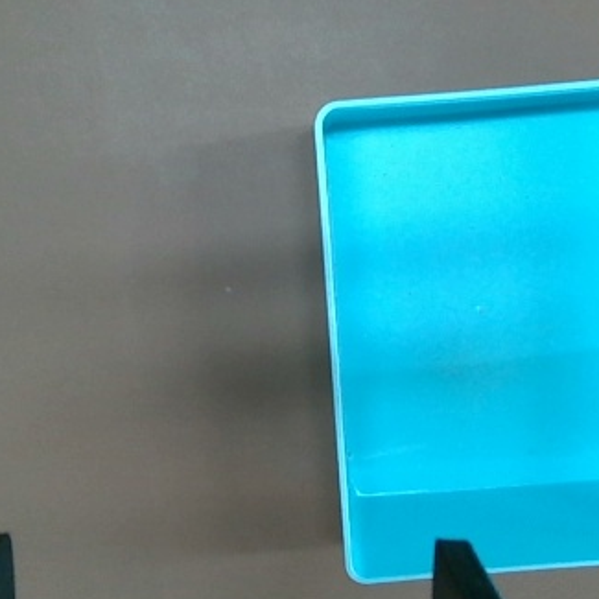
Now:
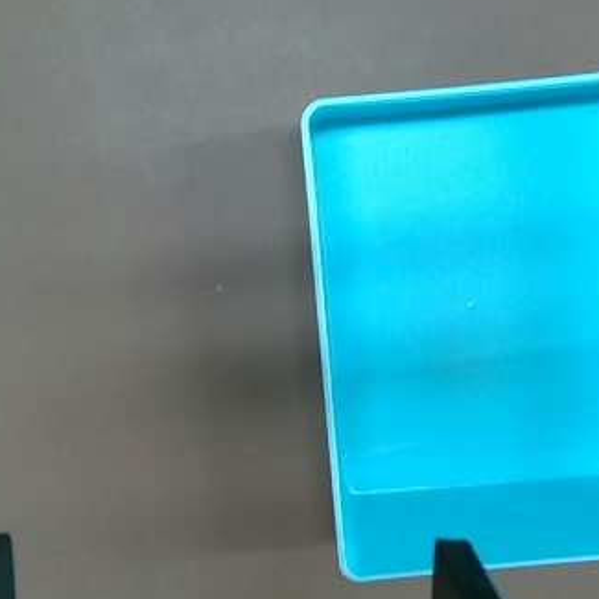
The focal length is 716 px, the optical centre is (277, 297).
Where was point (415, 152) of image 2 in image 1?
[426, 155]
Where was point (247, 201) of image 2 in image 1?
[258, 202]
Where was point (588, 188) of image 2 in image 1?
[598, 194]
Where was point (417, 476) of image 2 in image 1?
[423, 479]
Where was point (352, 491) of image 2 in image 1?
[358, 493]
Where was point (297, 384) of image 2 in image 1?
[305, 385]
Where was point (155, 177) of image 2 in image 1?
[166, 177]
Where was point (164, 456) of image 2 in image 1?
[171, 456]
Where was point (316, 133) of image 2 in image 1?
[328, 135]
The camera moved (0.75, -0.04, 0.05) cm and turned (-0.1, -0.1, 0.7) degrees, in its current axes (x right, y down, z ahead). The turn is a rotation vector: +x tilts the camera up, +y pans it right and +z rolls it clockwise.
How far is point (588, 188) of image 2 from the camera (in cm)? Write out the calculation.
Same point in image 1: (598, 194)
Lens distortion: small
With the camera's turn undone = (598, 194) rotated by (0.1, 0.1, -0.7) degrees = (598, 189)
Shift in x = 598 - 588 = 10 px
Pixels from centre = 598 - 277 = 321 px
Depth = (focal length × move right - pixels from centre × move ahead) / shift = (716 × 0.75 - 321 × 0.05) / 10 = (537 - 16.05) / 10 = 520.95 / 10 = 52.1 cm
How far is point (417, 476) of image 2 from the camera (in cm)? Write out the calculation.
Same point in image 1: (423, 479)
Lens distortion: small
With the camera's turn undone = (423, 479) rotated by (0.1, 0.1, -0.7) degrees = (426, 476)
Shift in x = 426 - 417 = 9 px, too small to triangulate
Estimated depth ≈ 57.5 cm
